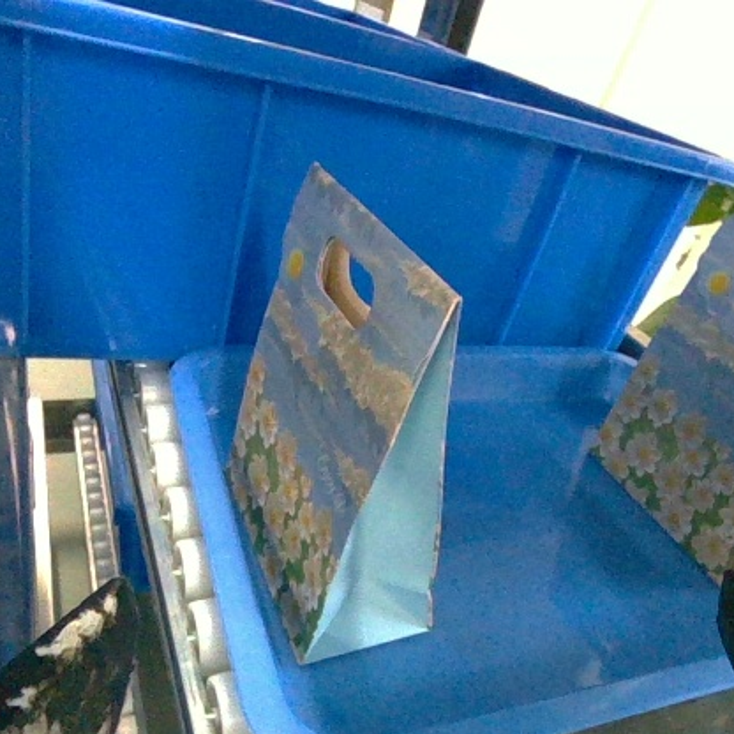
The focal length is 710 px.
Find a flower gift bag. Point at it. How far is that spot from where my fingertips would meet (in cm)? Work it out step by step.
Where the fingertips would meet: pixel (437, 602), depth: about 10.0 cm
Flower gift bag: pixel (343, 426), depth: about 24.6 cm
Ahead = object depth - fingertip depth = 24.6 - 10.0 = 14.6 cm
Right of the fingertips: about -2.0 cm
Down from the fingertips: about -2.8 cm
Distance = sqrt(ahead^2 + right^2 + down^2) = sqrt(14.6^2 + (-2.0)^2 + (-2.8)^2) = 15.0 cm
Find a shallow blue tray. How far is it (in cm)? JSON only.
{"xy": [533, 706], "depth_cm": 24.2}
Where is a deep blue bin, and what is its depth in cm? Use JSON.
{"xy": [233, 196], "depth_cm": 35.7}
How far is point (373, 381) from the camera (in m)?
0.230
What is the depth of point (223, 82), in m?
0.320
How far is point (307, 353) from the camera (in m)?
0.270
